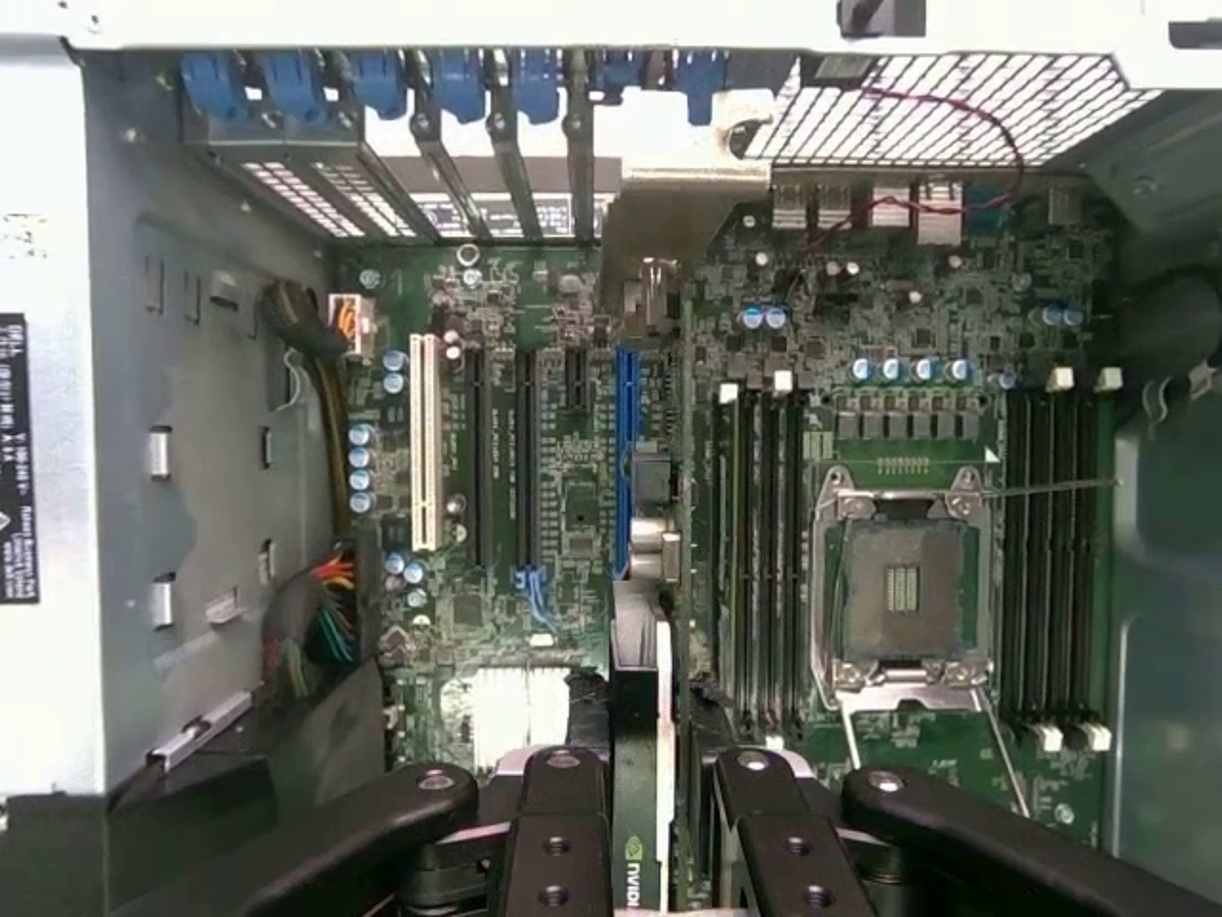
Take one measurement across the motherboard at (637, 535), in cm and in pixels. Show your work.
True size ≈ 30.7 cm
Edge pixels: (380, 546), (1109, 516)
Size in pixels = √((1109 - 380)² + (546 - 516)²) = 730 px
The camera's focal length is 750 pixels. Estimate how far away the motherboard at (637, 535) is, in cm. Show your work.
Depth = focal length · true size / size in pixels = 750 · 30.7 / 730 = 31.5 cm
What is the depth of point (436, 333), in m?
0.309
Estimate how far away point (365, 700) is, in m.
0.275
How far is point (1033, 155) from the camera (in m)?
0.262
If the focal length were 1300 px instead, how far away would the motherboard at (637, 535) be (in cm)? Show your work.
Depth = focal length · true size / size in pixels = 1300 · 30.7 / 730 = 54.7 cm
